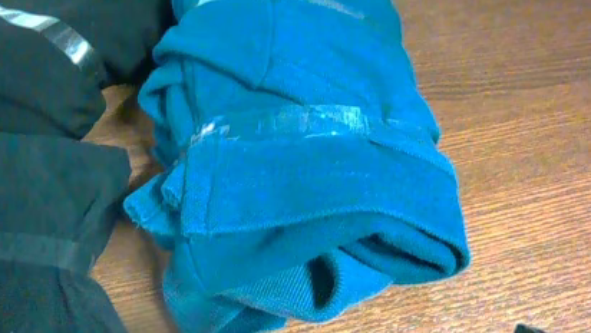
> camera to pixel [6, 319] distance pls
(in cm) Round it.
Maybe 16 centimetres.
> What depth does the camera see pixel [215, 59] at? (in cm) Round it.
Somewhere near 20 centimetres.
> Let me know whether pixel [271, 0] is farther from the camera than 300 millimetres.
No
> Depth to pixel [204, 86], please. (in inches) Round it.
8 inches from the camera.
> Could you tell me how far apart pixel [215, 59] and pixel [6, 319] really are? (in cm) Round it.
~13 centimetres
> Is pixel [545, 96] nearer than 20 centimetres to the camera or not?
No
